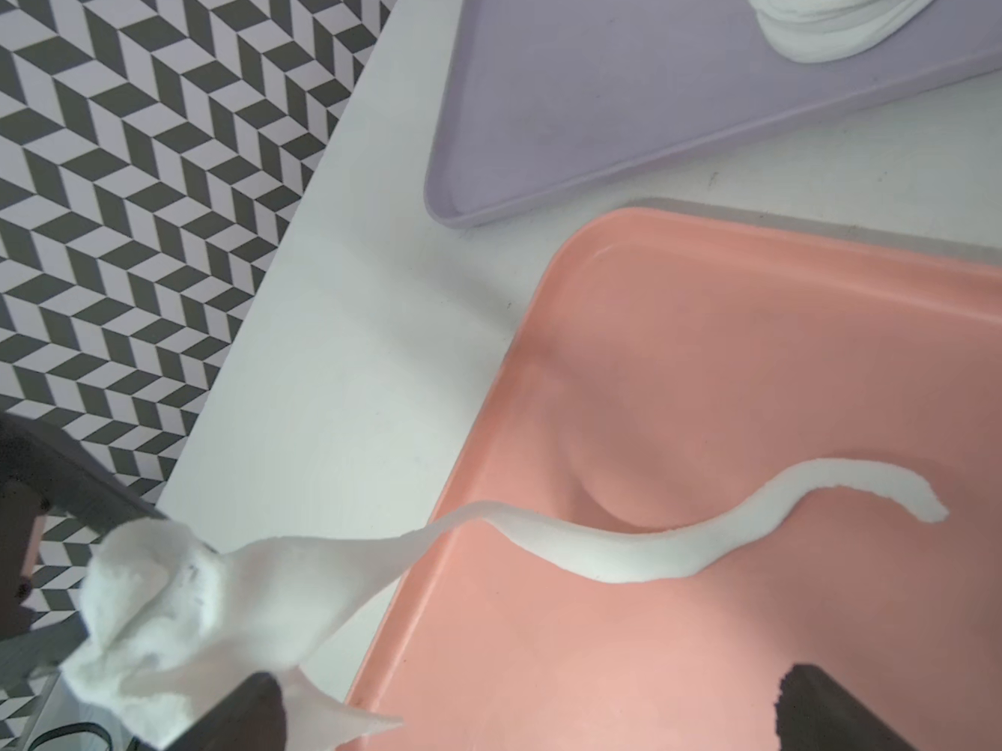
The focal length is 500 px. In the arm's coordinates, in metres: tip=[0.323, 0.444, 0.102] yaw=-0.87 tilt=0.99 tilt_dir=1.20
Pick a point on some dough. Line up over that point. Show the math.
Dough: at (639, 552)
Going straight down, the gripper lands at: (647, 650)
Gap right in the image ≈ 0.002 m
Gap up in the image ≈ 0.027 m
Image right, in the arm's axes = (cos(yaw), sin(yaw)) = (cos(-0.87), sin(-0.87)) = (0.645, -0.764)
Image up, in the arm's axes = (-sin(yaw), cos(yaw)) = (0.764, 0.645)
Move = gap right * image right + gap up * image up = 0.002 * (0.645, -0.764) + 0.027 * (0.764, 0.645) = (0.022, 0.016) m
New position = tip + move = (0.323, 0.444) + (0.022, 0.016) = (0.345, 0.460) m
Distance to move = sqrt(0.022^2 + 0.016^2) = 0.027 m
Lined up to begin with (within 0.02 m)? 0.027 >= 0.02, so no
